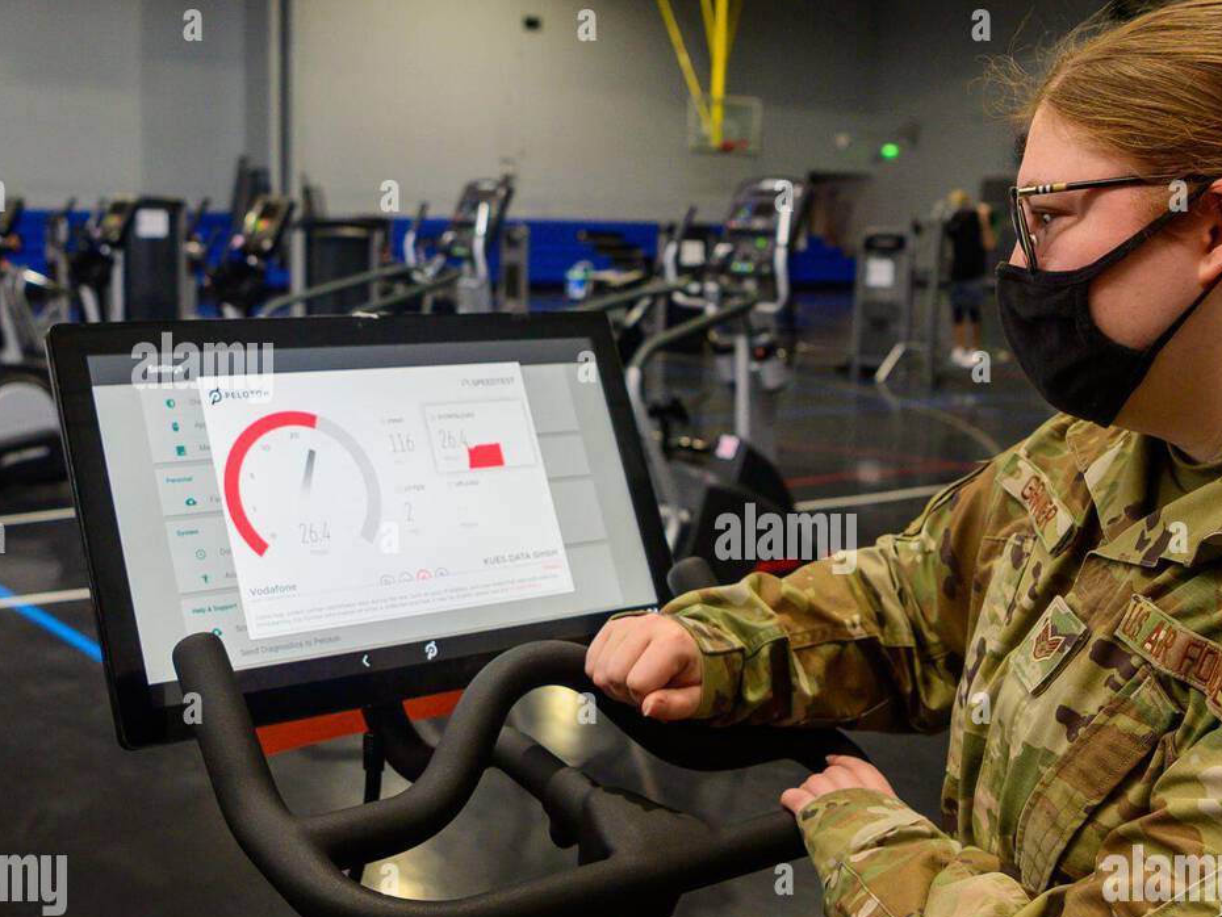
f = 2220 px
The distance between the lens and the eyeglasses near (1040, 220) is 45.7 inches.
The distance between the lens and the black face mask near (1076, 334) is 46.1 inches.
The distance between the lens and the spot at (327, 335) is 50.4 inches.
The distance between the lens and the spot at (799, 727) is 51.6 inches.
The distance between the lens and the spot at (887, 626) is 53.7 inches.
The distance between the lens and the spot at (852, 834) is 44.4 inches.
